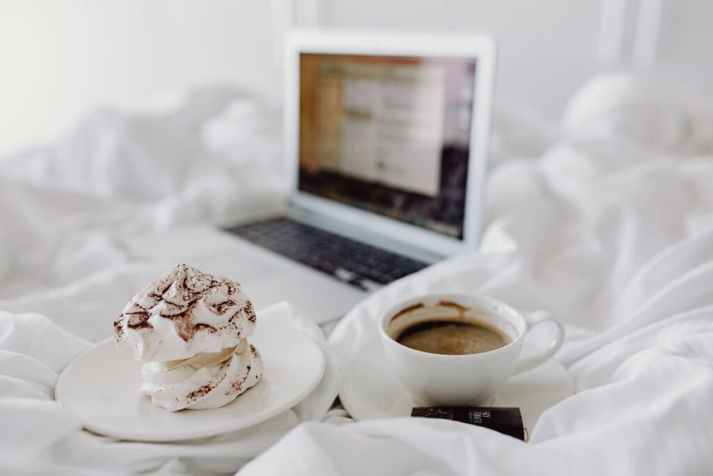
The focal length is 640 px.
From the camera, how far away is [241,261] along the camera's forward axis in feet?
2.98

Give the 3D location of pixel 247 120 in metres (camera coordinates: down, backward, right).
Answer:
(-0.28, -1.52, -0.26)

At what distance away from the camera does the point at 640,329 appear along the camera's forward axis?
0.58 metres

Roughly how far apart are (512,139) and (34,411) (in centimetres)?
110

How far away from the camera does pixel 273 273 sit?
2.79 ft

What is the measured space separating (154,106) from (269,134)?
44cm

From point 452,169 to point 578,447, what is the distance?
52cm

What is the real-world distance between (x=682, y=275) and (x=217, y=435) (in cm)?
46

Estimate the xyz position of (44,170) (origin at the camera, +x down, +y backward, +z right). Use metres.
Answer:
(-0.14, -1.33, -0.65)

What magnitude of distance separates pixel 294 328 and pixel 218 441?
0.15 m

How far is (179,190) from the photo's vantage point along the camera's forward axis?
4.22 ft

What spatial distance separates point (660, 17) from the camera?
5.22ft

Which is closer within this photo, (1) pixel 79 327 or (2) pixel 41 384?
(2) pixel 41 384

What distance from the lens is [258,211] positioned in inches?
46.4

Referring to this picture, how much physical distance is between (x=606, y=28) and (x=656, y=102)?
1.85ft

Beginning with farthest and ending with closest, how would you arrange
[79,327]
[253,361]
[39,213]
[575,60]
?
[575,60] > [39,213] > [79,327] > [253,361]

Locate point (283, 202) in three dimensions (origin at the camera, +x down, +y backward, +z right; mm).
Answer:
(-66, -1189, -135)

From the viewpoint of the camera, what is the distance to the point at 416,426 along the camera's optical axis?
42cm

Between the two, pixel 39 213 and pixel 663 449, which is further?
pixel 39 213

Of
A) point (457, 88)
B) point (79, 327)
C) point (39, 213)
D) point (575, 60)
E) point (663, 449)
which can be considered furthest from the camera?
point (575, 60)

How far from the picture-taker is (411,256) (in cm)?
90

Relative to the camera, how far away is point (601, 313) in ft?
2.41
